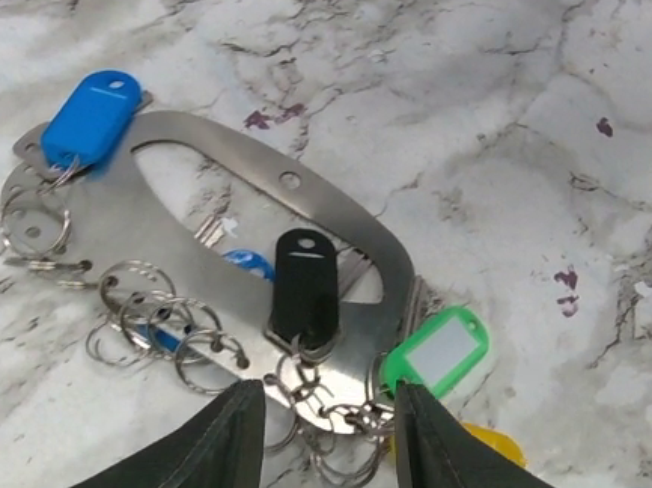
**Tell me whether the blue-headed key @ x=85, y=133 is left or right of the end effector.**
left

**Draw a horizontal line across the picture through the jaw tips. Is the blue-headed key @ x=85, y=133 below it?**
no

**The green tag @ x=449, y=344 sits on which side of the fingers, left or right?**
right

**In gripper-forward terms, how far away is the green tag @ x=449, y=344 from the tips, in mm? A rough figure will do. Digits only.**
46

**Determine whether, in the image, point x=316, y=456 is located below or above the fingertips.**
below

